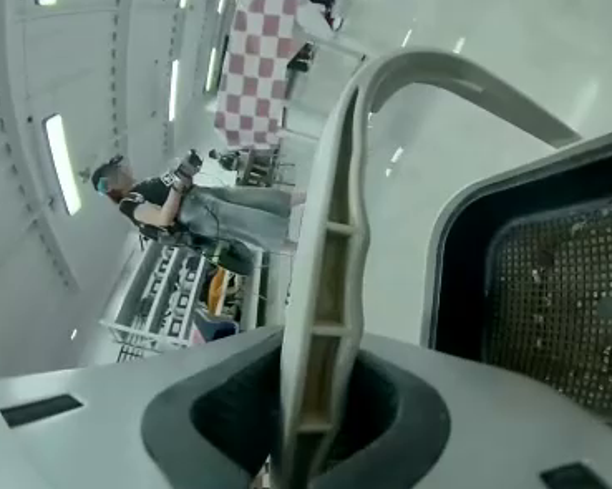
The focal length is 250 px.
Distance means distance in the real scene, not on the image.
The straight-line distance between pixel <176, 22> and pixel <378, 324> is 18.4 feet.
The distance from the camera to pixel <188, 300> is 10.3 feet.
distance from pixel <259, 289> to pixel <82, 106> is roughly 11.1 feet
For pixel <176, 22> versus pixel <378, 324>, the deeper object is pixel <176, 22>.
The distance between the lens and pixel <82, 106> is 7.0 feet.
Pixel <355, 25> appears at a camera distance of 5.6 feet.
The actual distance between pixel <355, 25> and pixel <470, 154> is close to 6.8 feet.
